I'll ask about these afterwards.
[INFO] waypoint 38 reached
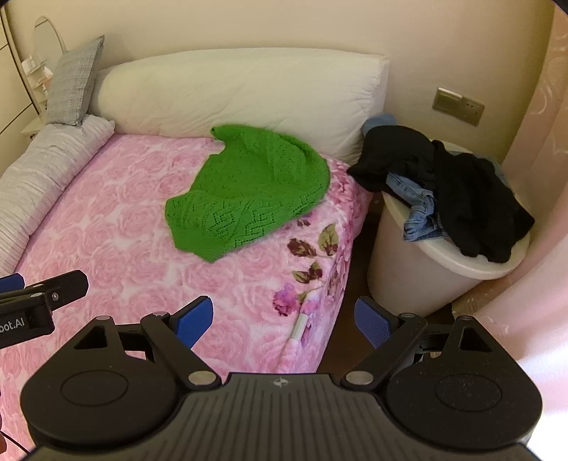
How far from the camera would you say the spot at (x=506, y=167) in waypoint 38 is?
Somewhere near 24.4 in.
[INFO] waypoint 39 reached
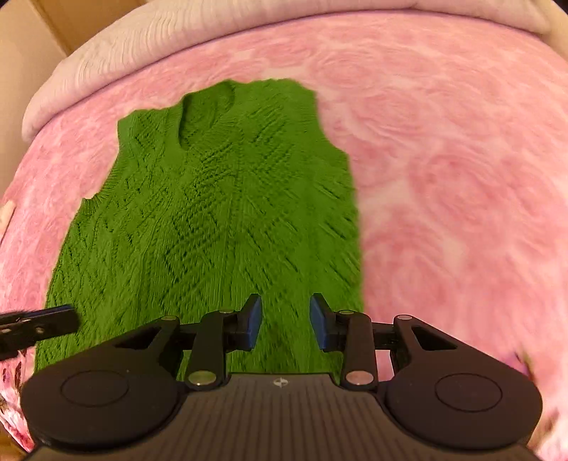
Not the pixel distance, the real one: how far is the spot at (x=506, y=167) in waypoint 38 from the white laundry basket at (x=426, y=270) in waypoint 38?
They're about 19.0 in apart.
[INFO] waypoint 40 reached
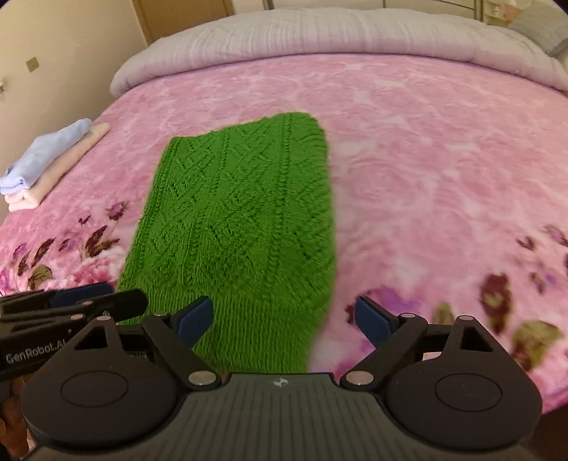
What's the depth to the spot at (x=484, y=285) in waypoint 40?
Roughly 7.4 in from the viewpoint.
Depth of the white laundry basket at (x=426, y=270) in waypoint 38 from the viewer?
I'd estimate 24.6 in.
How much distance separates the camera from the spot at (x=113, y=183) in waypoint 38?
I'd say 28.7 in.
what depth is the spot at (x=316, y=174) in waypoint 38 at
That's 23.8 in.
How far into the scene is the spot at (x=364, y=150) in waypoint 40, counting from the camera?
It's 13.2 in away.
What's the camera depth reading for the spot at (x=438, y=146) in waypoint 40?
12.9 in.
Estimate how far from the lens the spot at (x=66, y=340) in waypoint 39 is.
It's roughly 7.5 in from the lens.
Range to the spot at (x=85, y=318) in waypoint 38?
It's roughly 18.6 in from the lens.
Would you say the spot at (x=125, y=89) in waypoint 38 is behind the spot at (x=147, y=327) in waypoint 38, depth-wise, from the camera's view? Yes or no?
Yes.
